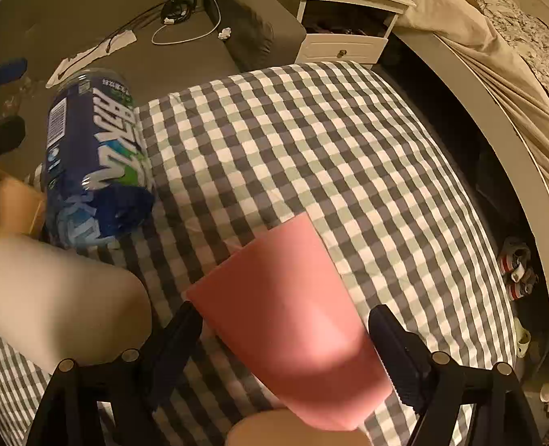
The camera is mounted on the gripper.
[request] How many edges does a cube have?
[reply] Twelve edges.
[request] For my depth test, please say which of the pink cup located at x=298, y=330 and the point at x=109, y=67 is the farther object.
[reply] point at x=109, y=67
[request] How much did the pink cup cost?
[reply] Can't tell from the photo.
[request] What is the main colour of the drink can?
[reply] The drink can is mainly blue.
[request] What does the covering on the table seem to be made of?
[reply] It seems to be made of fabric.
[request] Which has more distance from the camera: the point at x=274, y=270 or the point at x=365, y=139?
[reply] point at x=365, y=139
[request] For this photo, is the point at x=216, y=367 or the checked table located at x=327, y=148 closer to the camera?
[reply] point at x=216, y=367
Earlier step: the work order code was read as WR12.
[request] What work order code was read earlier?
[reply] The work order code was WR12.
